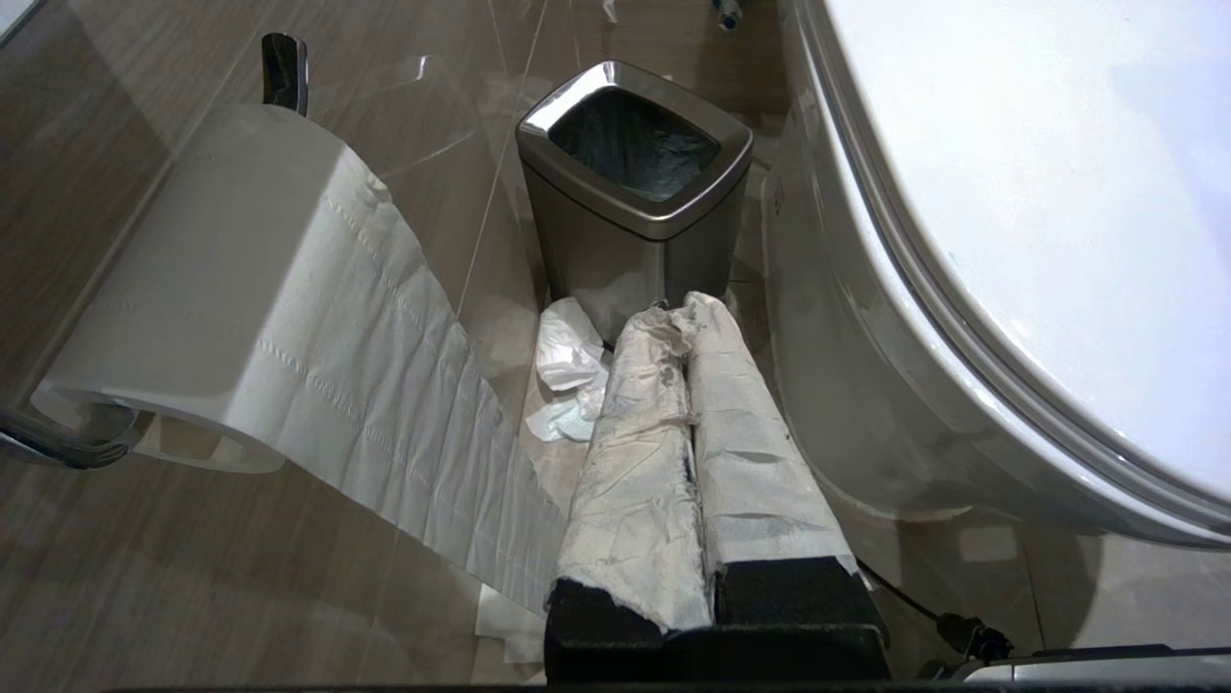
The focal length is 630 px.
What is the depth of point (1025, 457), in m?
0.349
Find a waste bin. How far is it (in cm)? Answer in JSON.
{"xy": [635, 150], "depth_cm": 74.5}
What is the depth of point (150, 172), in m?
0.240
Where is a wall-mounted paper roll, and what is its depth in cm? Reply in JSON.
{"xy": [266, 330], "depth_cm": 16.7}
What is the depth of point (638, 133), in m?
0.727
